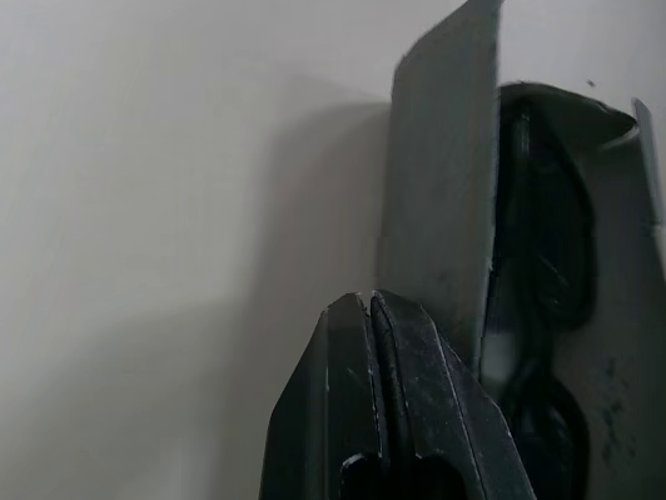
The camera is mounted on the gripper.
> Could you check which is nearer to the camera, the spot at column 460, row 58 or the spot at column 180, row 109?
spot at column 460, row 58
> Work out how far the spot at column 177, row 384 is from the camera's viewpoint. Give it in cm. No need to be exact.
11
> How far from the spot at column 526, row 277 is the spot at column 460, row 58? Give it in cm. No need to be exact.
7
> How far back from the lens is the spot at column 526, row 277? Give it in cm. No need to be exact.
14
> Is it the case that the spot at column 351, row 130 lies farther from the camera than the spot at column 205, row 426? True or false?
true
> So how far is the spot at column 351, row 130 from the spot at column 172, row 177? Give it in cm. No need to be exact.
5
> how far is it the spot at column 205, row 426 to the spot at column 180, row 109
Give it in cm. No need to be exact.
8
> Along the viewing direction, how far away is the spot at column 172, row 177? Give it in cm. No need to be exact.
12
